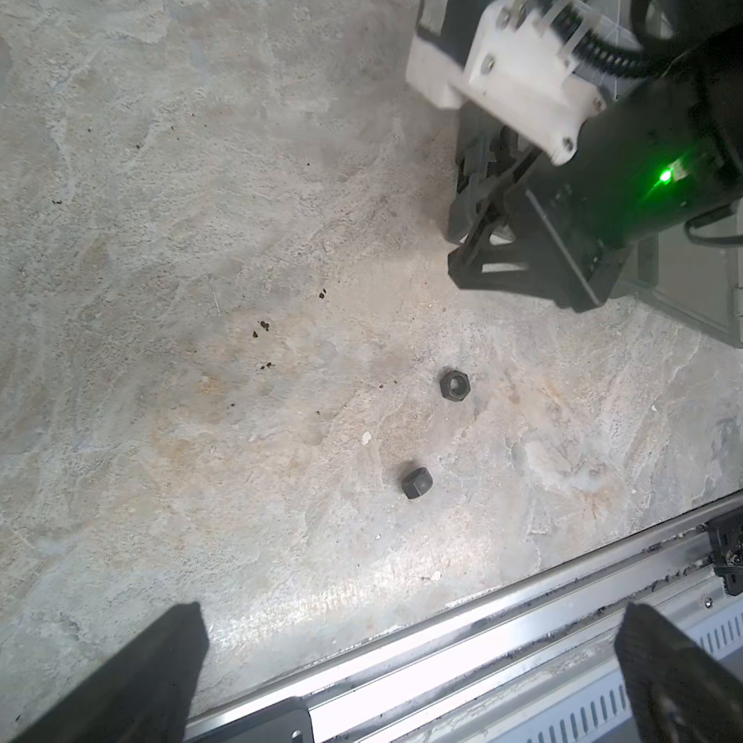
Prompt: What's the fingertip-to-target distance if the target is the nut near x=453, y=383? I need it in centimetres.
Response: Distance from the claw tips to the nut near x=453, y=383 is estimated at 26.5 cm.

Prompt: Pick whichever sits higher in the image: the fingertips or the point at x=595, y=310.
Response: In the image, the point at x=595, y=310 appears higher than the fingertips.

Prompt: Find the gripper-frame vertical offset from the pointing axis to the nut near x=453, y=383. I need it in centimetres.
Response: In gripper coordinates, the vertical correction needed to align with the nut near x=453, y=383 is 8.0 cm down.

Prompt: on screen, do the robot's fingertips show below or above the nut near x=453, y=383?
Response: In the photo, the robot's fingertips are below the nut near x=453, y=383.

